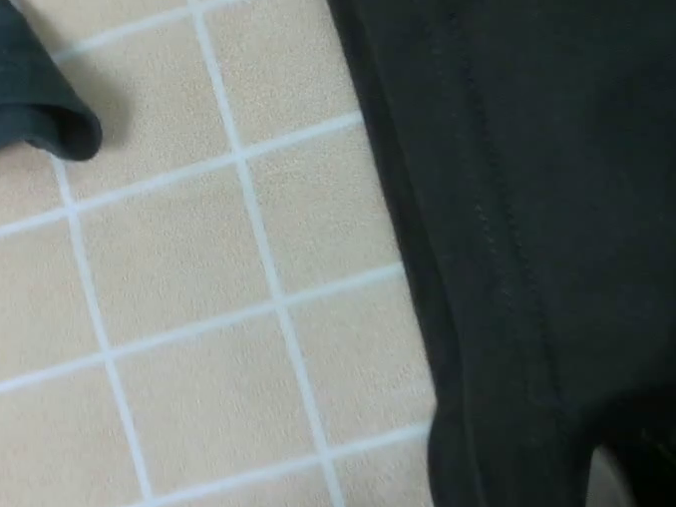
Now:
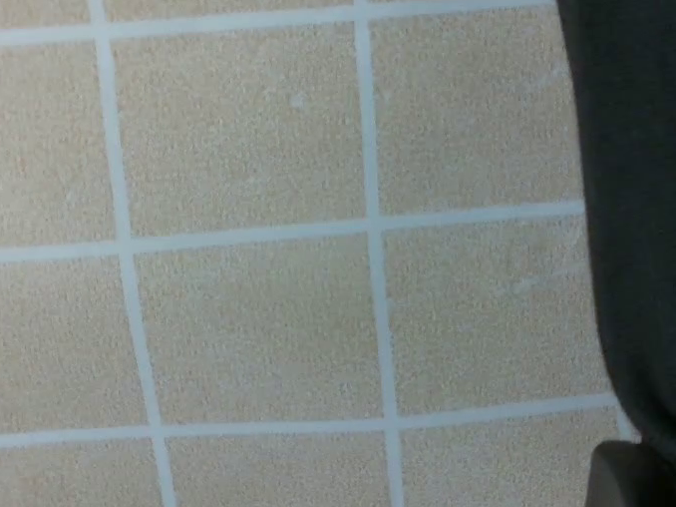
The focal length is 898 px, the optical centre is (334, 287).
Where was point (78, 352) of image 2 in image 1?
out of view
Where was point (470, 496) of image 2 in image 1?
out of view
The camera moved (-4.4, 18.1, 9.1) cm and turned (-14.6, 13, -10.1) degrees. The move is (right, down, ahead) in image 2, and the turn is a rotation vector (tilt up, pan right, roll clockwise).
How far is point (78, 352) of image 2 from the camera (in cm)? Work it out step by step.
Same point in image 1: out of view, so can't triangulate
Depth by eye ≈ 18.3 cm
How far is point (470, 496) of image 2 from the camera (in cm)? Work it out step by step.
Same point in image 1: out of view, so can't triangulate
Depth by eye ≈ 19.5 cm
